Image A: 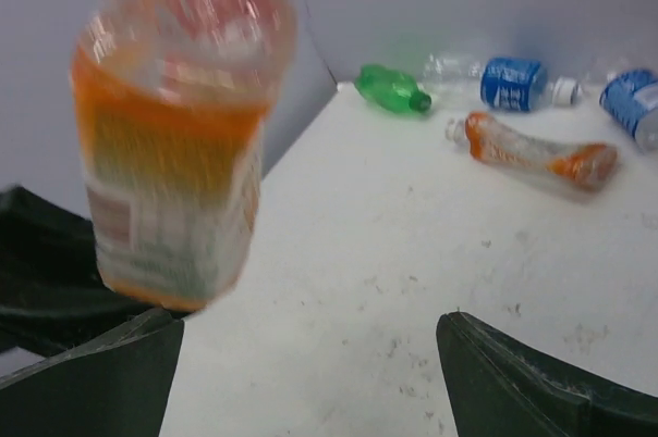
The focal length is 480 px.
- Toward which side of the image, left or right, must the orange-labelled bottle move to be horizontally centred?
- Right
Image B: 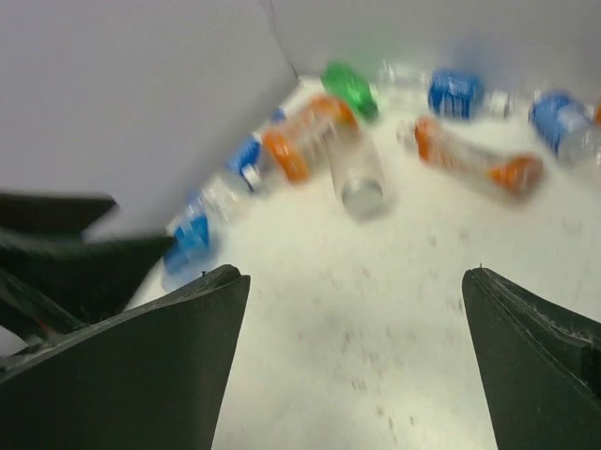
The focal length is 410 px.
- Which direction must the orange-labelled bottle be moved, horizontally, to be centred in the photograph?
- Left
